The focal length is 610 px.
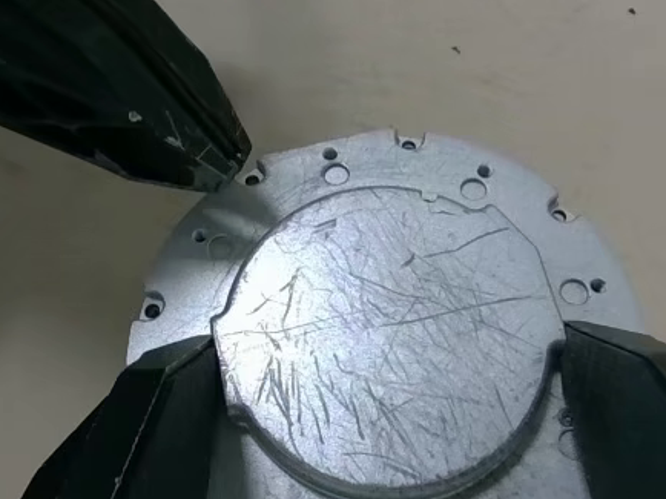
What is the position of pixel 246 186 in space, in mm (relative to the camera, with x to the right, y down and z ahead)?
(-16, -12, 112)

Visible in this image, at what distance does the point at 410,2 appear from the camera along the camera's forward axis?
188 millimetres

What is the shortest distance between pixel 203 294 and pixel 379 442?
0.04 meters

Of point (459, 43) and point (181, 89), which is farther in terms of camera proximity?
point (459, 43)

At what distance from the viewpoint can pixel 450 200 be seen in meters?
0.11

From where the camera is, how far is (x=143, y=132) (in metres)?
0.10

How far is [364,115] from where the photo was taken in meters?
0.17

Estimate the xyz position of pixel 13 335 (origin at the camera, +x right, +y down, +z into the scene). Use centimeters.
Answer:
(-7.8, 2.1, 14.4)

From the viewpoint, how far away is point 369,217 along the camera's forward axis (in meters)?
0.11

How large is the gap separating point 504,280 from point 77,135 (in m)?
0.08

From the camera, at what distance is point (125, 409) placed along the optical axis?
0.237 feet

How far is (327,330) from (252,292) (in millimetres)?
15

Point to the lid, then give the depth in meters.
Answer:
(390, 352), 0.096 meters

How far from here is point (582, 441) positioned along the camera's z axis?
0.09 meters

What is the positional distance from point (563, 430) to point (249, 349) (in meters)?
0.05

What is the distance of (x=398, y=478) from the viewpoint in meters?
0.09

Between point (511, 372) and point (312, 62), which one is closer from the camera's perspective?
point (511, 372)
